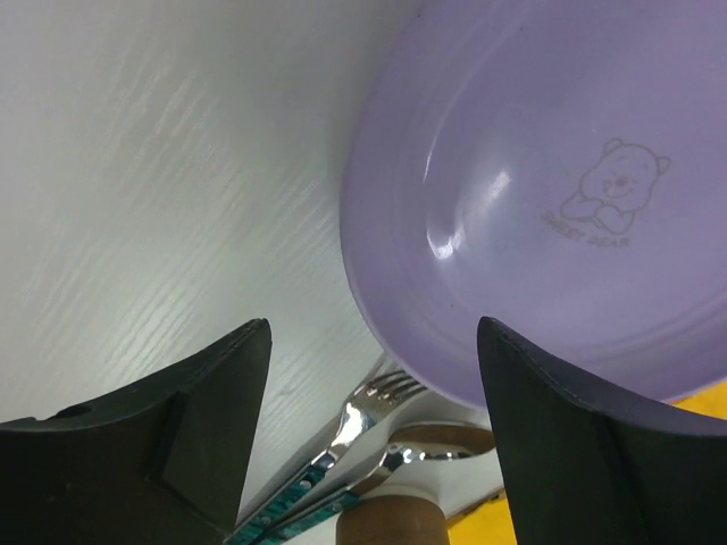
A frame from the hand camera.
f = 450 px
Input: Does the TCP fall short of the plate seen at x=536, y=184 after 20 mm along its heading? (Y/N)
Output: Y.
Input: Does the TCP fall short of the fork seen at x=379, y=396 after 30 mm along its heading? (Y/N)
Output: N.
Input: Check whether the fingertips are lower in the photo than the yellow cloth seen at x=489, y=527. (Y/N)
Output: N.
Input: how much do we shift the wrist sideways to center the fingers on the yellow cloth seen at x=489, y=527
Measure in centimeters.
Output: Right by 7.9 cm.
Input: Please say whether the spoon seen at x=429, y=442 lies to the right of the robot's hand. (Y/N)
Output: Y.
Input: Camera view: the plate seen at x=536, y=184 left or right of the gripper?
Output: Right.
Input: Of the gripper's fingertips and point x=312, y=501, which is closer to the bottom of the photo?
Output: Point x=312, y=501.
